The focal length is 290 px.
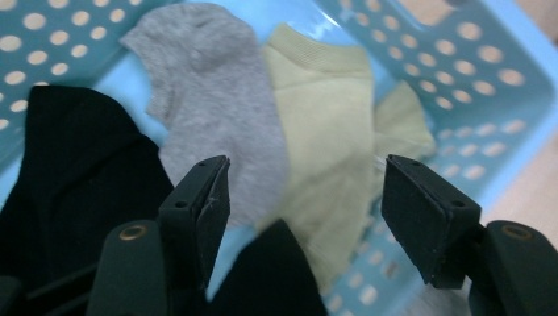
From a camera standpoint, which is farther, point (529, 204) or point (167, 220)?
point (529, 204)

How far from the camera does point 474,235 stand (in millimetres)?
67

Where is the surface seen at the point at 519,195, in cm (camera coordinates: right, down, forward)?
(17.7, 2.8, 20.7)

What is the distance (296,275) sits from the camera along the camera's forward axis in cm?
16.8

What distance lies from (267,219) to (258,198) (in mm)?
21

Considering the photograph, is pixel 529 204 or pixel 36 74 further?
pixel 529 204

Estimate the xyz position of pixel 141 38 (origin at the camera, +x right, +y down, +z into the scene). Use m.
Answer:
(-0.083, -0.072, 0.172)

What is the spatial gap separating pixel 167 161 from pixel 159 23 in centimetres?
8.4

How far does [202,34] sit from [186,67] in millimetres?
22

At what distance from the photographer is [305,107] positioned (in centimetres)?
18.5

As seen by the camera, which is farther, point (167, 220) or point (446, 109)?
point (446, 109)

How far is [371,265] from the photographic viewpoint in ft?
0.463

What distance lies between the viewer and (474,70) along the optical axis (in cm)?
14.7

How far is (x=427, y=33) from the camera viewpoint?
0.152 m

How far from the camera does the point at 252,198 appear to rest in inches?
6.70

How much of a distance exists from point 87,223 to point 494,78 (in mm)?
235

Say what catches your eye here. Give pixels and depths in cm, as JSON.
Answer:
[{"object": "pale yellow sock", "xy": [329, 144], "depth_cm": 18.2}, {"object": "grey sock", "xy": [215, 119], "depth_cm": 17.1}, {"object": "black sock", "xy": [73, 171], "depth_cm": 16.2}]

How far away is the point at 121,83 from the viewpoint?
0.605ft
